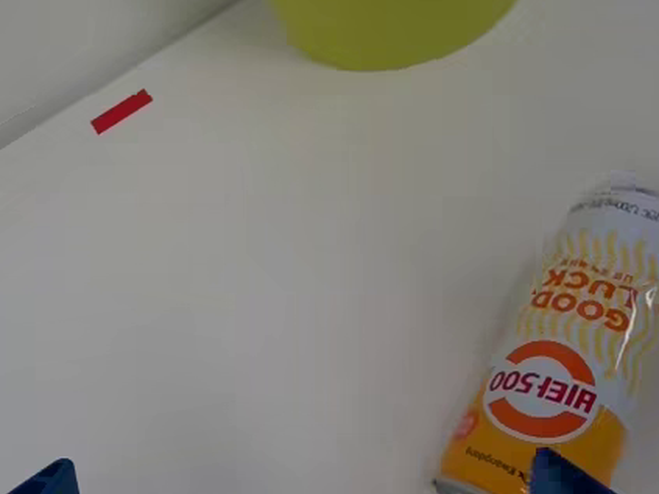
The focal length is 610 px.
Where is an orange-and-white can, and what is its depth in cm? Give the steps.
Location: (570, 381)
Edge pixels: (507, 330), (634, 392)
Size in pixels = √((634 - 507)² + (392 - 330)²) = 141 px
Real size ≈ 4.7 cm
Distance = focal length · real size / size in pixels = 610 · 4.7 / 141 = 20.3 cm
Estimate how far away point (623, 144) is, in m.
0.298
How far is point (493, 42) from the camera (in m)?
0.358
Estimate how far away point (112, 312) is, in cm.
33.7
